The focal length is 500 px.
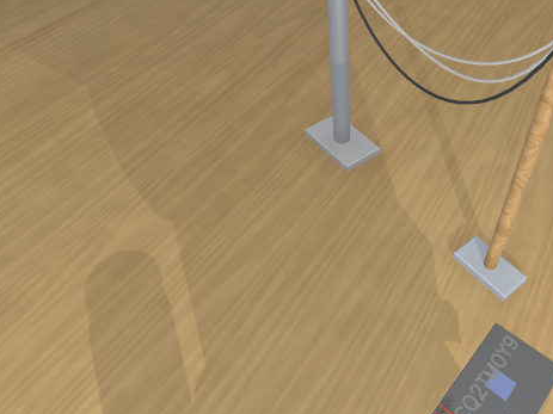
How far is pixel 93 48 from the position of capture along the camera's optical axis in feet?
3.898

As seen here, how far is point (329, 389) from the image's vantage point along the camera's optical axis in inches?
24.67

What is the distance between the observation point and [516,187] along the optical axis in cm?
54.8

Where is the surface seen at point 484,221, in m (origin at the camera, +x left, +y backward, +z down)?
(-0.333, -0.753, 0.024)

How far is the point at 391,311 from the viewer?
26.73 inches

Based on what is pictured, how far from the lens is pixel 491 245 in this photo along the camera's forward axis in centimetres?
64.6

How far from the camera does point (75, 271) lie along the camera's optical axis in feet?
2.612

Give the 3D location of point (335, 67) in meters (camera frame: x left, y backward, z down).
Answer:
(-0.092, -0.765, -0.218)

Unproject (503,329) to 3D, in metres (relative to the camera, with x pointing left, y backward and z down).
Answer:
(-0.164, -0.340, 0.090)

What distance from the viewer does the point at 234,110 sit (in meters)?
1.000

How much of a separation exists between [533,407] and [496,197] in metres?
0.537

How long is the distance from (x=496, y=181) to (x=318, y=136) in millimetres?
327

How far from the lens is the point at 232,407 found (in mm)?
633

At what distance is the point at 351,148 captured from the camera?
874 millimetres
